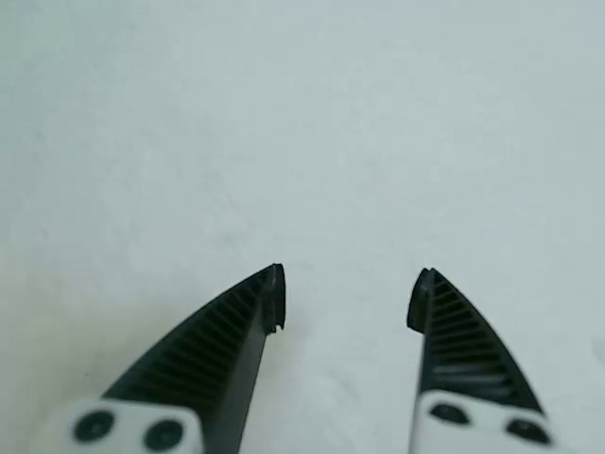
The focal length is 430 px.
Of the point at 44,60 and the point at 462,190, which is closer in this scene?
the point at 462,190

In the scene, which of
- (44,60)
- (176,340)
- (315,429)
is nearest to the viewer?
(176,340)

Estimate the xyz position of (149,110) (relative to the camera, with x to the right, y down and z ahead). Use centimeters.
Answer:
(-9.2, -6.7, 24.5)

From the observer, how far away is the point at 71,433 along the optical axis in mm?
71

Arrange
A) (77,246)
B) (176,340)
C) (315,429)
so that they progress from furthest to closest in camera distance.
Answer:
(77,246) → (315,429) → (176,340)

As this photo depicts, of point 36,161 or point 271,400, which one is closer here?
point 271,400

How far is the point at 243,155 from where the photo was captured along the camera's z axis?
0.232 meters

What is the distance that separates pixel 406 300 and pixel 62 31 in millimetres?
264

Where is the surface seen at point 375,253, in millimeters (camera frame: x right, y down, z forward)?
(32, 13, 211)

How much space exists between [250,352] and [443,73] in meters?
0.196

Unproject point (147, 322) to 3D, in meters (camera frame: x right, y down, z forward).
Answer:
(-0.080, 0.046, 0.209)

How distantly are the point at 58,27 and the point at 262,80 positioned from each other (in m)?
0.141

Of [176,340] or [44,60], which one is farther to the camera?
[44,60]

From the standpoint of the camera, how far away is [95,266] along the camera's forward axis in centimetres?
22.0

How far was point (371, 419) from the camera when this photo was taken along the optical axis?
19.0cm

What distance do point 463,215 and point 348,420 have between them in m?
0.112

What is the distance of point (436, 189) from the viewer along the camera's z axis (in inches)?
8.59

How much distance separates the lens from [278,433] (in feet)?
0.626

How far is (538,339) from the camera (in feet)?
0.640

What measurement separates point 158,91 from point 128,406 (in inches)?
8.32

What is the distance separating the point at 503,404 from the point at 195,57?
243 mm

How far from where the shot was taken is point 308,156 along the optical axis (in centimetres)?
22.9

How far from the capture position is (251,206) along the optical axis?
0.223m
